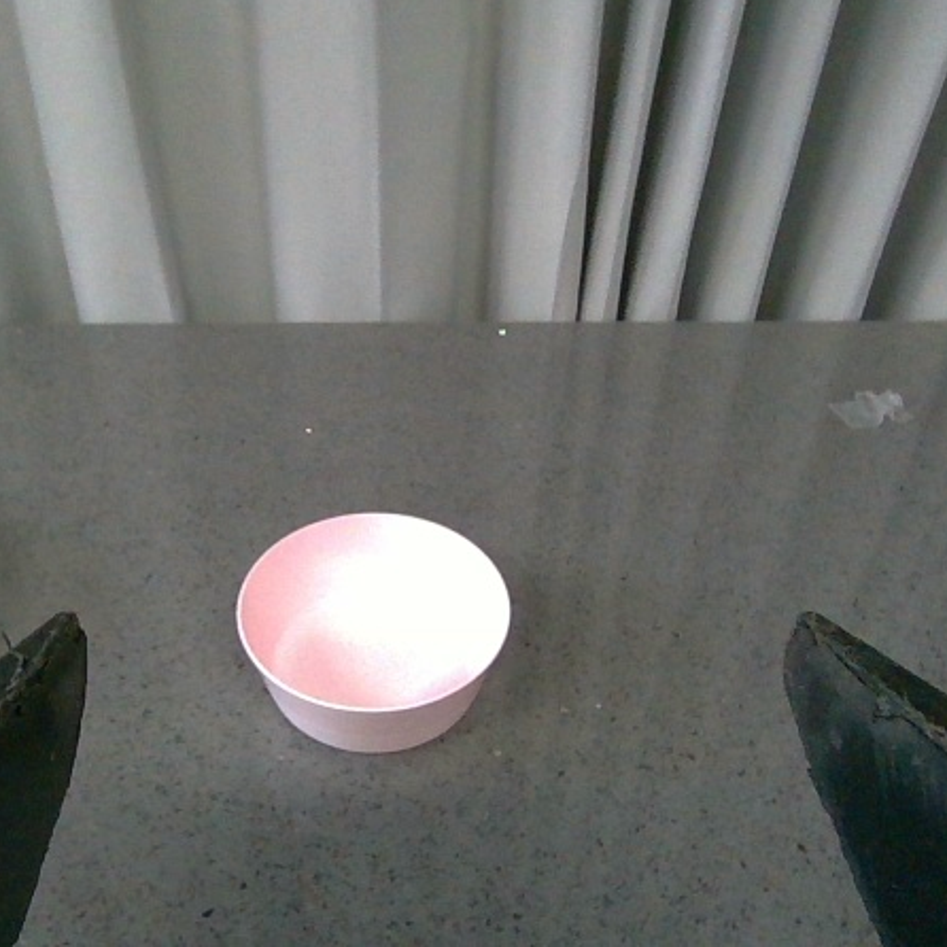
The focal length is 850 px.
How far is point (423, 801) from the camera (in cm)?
34.5
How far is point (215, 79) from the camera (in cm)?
63.2
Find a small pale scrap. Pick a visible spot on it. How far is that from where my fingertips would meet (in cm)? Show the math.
Where the fingertips would meet: at (432, 637), depth: about 10.0 cm
Small pale scrap: at (869, 408), depth: about 60.7 cm
Forward = object depth - fingertip depth = 60.7 - 10.0 = 50.7 cm
Right of the fingertips: about 35.6 cm
Down from the fingertips: about -5.1 cm
Straight-line distance = sqrt(forward^2 + right^2 + down^2) = sqrt(50.7^2 + 35.6^2 + (-5.1)^2) = 62.2 cm
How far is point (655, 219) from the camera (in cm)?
66.4
